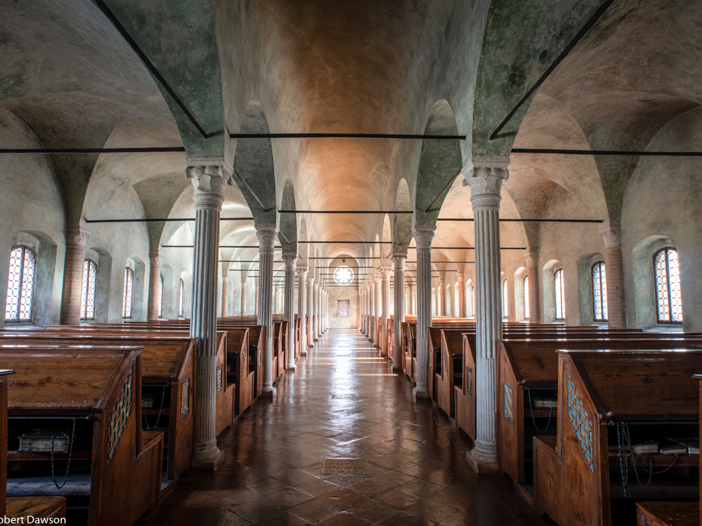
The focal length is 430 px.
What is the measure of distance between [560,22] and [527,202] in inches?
418

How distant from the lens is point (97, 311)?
1331 centimetres

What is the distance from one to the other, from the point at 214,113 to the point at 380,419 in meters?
4.70

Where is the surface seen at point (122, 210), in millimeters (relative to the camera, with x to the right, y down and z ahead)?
(-7224, -1656, 13527)

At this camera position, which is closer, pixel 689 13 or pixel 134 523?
pixel 134 523

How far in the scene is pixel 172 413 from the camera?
3.99m

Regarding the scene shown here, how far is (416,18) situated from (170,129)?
5.93 m

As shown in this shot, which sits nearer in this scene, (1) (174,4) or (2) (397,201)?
(1) (174,4)

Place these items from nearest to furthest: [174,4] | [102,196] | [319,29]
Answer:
[174,4] < [319,29] < [102,196]

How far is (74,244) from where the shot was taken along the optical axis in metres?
10.9

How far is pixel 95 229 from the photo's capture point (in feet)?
40.7

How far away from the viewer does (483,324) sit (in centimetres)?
474

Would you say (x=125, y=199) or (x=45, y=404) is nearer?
(x=45, y=404)

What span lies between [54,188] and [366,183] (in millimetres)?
9006

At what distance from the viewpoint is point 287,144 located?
973 centimetres

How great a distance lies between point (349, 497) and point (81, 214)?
10350 mm

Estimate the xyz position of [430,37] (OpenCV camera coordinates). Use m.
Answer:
(1.22, -3.45, 6.56)

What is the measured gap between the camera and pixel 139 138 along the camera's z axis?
1000 cm

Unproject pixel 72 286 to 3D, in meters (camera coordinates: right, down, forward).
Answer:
(-7.08, 0.61, 10.85)

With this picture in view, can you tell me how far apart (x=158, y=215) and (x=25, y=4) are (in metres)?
10.0

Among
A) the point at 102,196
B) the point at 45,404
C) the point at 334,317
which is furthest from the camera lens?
the point at 334,317

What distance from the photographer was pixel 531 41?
181 inches

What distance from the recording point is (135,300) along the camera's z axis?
15.5 metres
